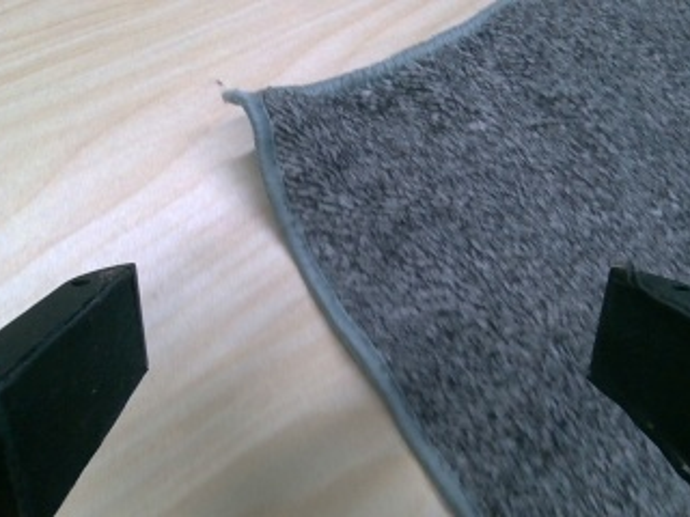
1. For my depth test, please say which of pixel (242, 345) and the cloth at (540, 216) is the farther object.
cloth at (540, 216)
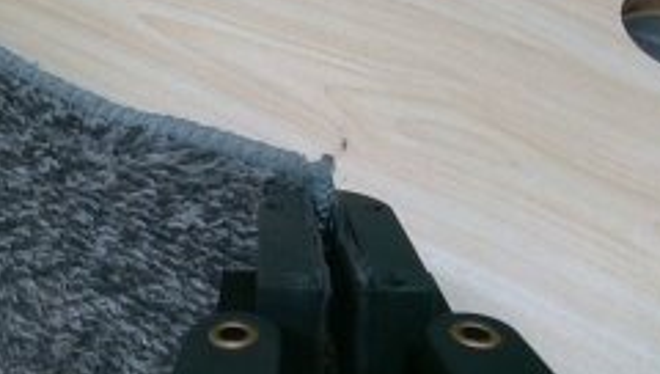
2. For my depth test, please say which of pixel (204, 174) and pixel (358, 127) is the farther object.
pixel (358, 127)
